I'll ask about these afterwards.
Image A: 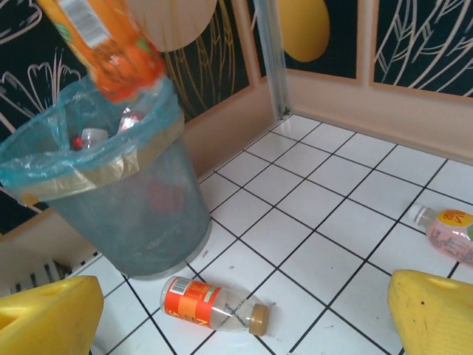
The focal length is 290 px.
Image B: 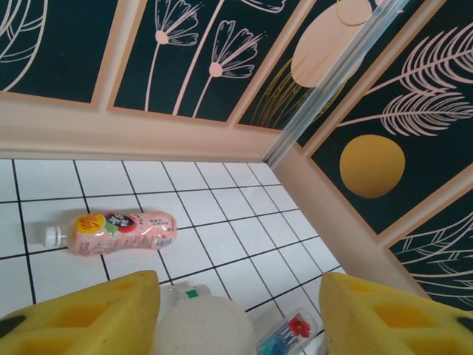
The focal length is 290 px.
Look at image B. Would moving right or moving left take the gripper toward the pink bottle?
left
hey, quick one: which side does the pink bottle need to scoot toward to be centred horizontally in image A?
left
